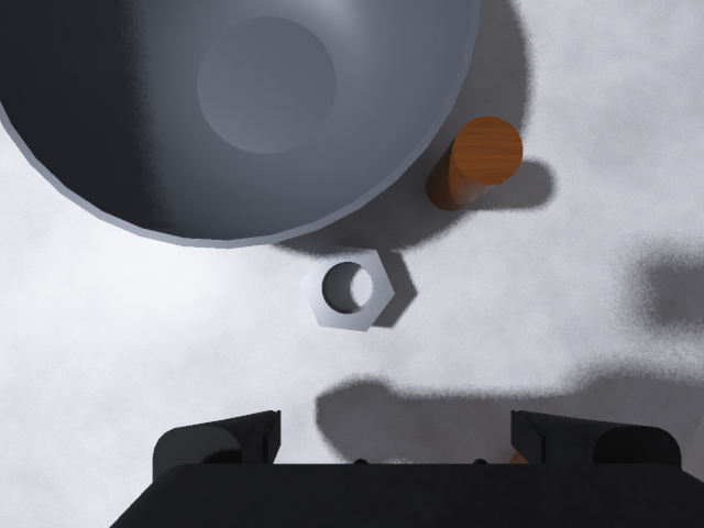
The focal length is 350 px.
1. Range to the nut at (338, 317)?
0.162 metres
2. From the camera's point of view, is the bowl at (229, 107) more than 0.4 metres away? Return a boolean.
False
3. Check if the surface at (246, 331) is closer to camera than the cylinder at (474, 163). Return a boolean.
False
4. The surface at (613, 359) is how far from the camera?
0.180 metres
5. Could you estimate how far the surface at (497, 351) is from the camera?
0.181 metres
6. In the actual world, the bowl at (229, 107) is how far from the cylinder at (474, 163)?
0.130 metres
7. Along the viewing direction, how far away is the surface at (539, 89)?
0.185 metres
